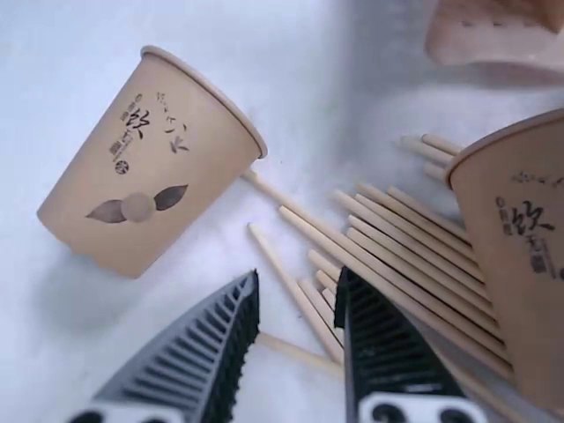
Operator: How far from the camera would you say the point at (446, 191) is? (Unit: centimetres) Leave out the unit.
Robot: 17.8
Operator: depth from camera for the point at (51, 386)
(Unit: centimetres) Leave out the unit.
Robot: 16.8
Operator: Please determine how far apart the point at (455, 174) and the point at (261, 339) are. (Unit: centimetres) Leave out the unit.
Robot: 9.6
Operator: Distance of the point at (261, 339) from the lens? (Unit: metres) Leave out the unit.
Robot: 0.160
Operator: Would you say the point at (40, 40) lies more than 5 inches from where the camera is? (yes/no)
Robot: Yes.
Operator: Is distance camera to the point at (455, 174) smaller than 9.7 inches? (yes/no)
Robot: Yes.
